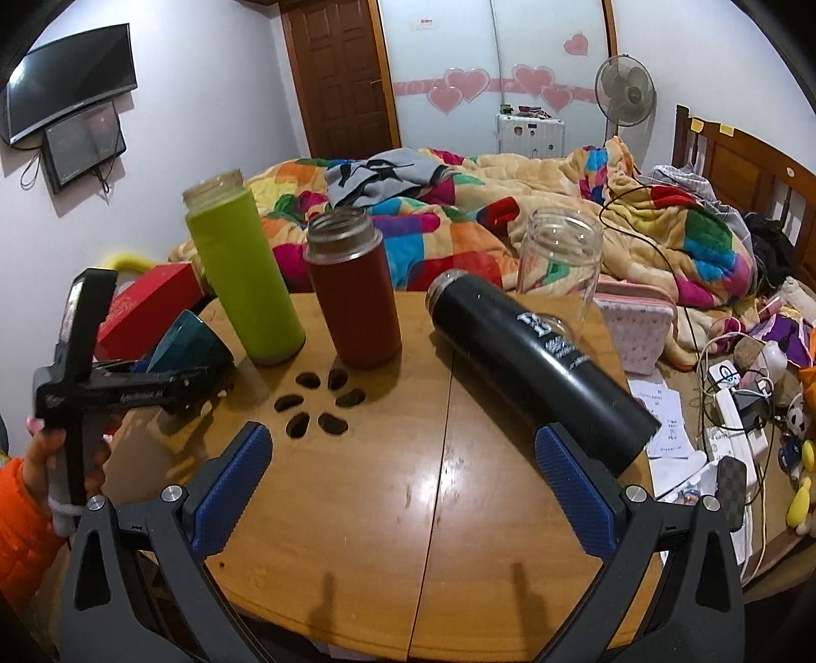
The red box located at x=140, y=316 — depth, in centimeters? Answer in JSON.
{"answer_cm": 44.8}
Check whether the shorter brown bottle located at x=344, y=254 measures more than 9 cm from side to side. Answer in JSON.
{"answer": false}
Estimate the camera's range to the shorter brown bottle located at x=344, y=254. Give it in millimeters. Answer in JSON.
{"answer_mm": 203}
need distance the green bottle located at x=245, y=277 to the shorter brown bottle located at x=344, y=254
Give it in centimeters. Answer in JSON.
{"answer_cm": 9.5}
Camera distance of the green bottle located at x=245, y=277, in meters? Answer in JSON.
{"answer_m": 0.232}
